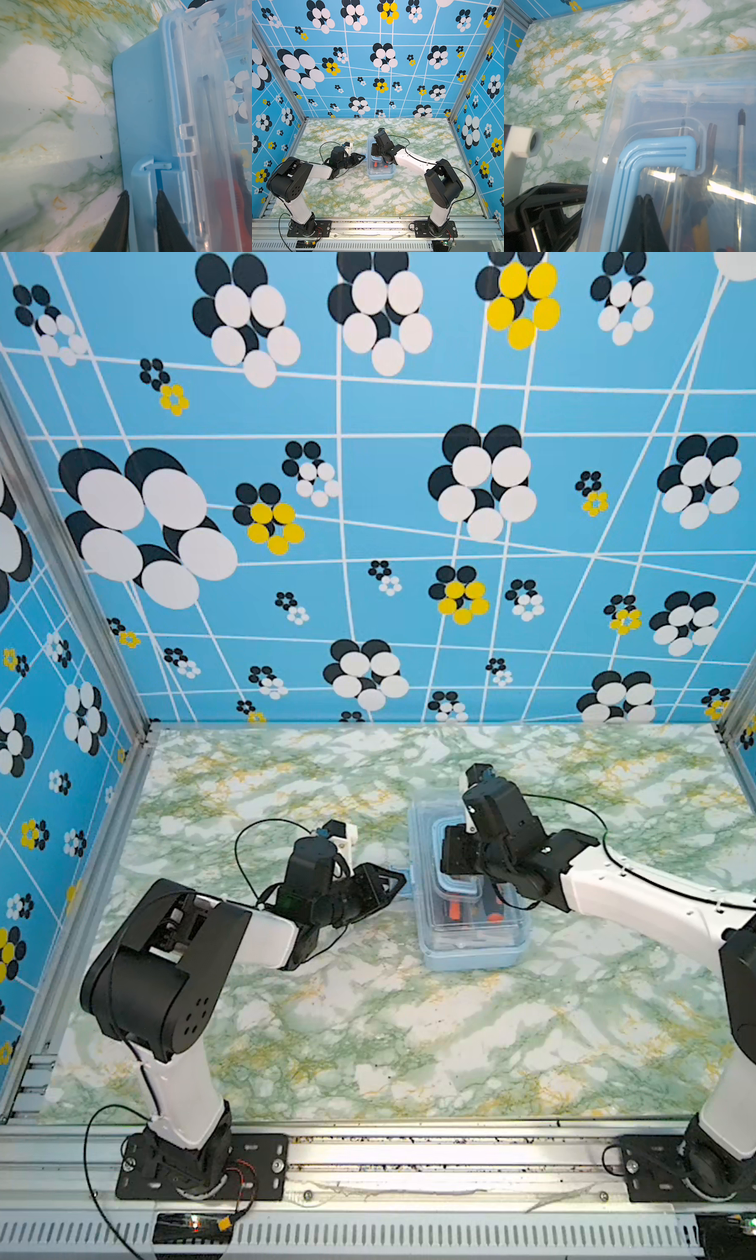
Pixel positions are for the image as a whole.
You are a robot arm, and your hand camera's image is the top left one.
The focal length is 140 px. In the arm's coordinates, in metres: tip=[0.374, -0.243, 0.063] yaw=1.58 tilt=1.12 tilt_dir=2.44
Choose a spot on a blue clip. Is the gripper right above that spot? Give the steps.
Blue clip: at (142, 174)
Going straight down, the gripper lands at: (95, 190)
Error right in the picture ≈ -0.007 m (measured parallel to the ground, though from here the point appears right of the landing spot)
Error up in the picture ≈ 0.015 m
Picture right, in the arm's axes = (cos(yaw), sin(yaw)) = (cos(1.58), sin(1.58)) = (-0.009, 1.000)
Picture up, in the arm's axes = (-sin(yaw), cos(yaw)) = (-1.000, -0.009)
Move = error right × picture right + error up × picture up = -0.007 × (-0.009, 1.000) + 0.015 × (-1.000, -0.009) = (-0.015, -0.007) m
Target = tip + move = (0.374, -0.243) + (-0.015, -0.007) = (0.359, -0.250) m
Distance to move = √((-0.015)² + (-0.007)²) = 0.017 m
Lined up (within 0.02 m)? 0.017 < 0.02, so yes
